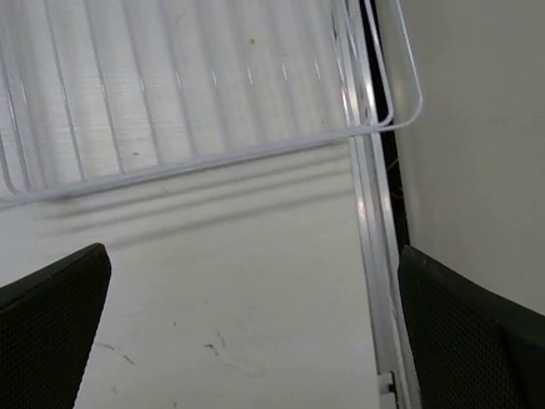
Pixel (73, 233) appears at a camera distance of 41 cm.
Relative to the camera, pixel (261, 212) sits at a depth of 44 cm.
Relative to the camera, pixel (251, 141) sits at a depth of 44 cm.
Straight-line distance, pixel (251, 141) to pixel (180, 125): 6 cm.
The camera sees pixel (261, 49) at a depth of 45 cm.
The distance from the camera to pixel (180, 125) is 43 cm.
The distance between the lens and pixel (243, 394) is 42 cm.
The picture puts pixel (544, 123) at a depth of 29 cm.
